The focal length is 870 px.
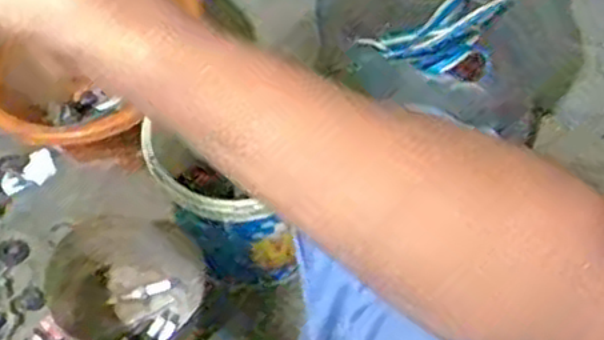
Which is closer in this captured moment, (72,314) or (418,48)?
(72,314)

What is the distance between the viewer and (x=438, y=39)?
97.6 cm

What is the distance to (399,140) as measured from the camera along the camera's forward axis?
374 millimetres

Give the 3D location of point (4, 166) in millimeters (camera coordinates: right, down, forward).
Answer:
(-353, -4, 1046)

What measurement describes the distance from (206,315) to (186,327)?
2.4 cm

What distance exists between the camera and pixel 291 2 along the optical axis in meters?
1.393

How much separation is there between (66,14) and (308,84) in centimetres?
10.0

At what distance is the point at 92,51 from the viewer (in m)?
0.332

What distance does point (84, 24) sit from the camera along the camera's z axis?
32.9cm

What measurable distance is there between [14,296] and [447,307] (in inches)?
27.13

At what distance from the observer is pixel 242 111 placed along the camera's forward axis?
356mm

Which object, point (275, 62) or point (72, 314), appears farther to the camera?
point (72, 314)

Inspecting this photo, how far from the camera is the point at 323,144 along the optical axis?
367 millimetres

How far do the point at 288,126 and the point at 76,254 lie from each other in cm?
53.3

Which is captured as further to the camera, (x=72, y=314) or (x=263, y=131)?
(x=72, y=314)

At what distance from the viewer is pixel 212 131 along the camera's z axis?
13.99 inches

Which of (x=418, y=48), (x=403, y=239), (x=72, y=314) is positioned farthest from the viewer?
(x=418, y=48)

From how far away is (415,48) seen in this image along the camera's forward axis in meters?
0.992

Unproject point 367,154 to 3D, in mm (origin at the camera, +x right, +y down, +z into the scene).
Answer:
(28, -7, 371)

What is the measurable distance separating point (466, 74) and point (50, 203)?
0.498 metres

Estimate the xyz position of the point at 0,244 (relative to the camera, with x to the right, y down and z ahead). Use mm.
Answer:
(-338, 84, 984)

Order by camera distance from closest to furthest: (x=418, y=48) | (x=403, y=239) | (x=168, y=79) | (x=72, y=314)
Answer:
(x=168, y=79) → (x=403, y=239) → (x=72, y=314) → (x=418, y=48)

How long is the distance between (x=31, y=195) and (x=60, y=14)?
72.9cm
